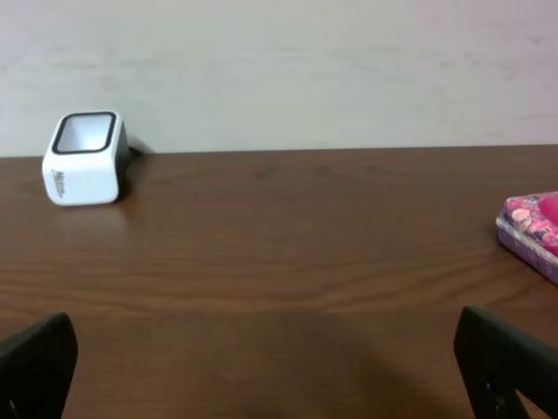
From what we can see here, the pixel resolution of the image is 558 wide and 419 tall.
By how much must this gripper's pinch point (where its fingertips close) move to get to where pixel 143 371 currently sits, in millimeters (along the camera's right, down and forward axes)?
(-93, 83, 172)

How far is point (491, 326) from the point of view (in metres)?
0.08

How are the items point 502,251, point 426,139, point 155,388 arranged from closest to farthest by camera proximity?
1. point 155,388
2. point 502,251
3. point 426,139

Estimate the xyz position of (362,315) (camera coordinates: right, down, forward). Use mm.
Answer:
(68, 88, 316)

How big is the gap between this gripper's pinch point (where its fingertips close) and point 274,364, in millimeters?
197

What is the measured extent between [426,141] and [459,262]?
0.29 m

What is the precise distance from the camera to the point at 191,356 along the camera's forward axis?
278 millimetres

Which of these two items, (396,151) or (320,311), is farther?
(396,151)

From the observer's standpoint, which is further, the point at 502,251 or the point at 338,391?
the point at 502,251

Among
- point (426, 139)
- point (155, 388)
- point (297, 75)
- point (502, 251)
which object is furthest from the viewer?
point (426, 139)

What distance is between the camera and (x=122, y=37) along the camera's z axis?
0.49 metres

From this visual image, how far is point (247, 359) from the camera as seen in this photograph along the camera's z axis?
278 mm

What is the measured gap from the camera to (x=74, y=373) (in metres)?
0.26

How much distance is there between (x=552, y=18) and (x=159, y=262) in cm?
60.3

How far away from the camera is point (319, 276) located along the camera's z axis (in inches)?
14.07

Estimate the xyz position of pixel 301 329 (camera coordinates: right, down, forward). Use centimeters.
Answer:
(1.8, 9.6, 30.3)

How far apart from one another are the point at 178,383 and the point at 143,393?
0.02 meters

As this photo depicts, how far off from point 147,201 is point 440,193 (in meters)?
0.38

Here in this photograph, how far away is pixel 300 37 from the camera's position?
505mm

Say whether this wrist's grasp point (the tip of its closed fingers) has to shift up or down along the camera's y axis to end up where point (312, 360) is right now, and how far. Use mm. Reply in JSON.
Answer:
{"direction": "down", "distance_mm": 77}

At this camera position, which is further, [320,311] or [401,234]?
[401,234]

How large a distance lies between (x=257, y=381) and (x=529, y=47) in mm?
581

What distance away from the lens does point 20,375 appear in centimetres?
7.1

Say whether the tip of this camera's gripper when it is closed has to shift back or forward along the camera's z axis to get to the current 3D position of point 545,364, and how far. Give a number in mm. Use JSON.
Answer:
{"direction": "back", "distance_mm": 25}

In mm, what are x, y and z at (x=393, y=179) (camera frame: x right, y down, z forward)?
(156, -41, 526)

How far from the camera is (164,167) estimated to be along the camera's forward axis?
0.56m

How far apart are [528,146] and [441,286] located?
425 millimetres
